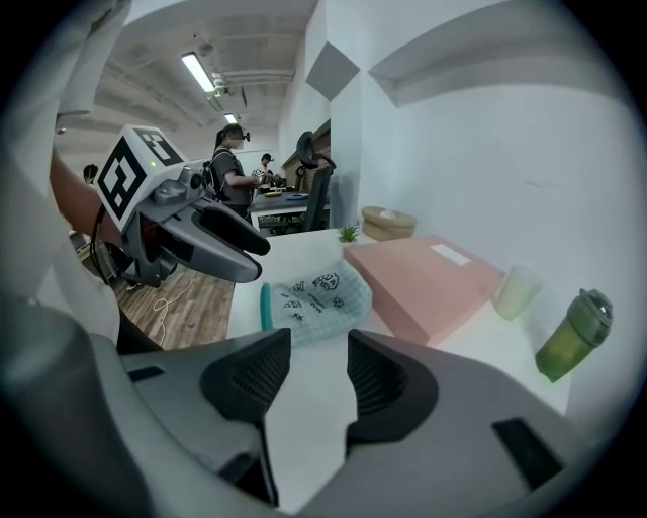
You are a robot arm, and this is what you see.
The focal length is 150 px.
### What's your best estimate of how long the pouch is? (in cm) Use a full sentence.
A ruler laid along the pouch would read about 17 cm.

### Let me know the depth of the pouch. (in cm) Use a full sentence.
The depth of the pouch is 25 cm.

